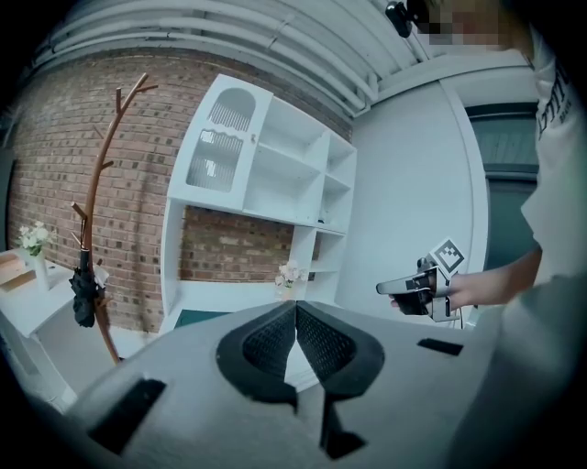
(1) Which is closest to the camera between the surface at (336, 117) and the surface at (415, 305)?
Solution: surface at (415, 305)
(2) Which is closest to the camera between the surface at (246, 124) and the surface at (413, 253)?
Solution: surface at (246, 124)
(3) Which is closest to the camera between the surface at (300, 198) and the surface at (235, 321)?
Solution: surface at (235, 321)
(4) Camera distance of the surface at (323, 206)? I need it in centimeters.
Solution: 107.0
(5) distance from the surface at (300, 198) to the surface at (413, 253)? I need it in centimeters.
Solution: 85.4
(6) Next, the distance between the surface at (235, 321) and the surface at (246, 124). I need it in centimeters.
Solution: 71.5
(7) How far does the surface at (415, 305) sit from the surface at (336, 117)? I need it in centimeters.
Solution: 172.3
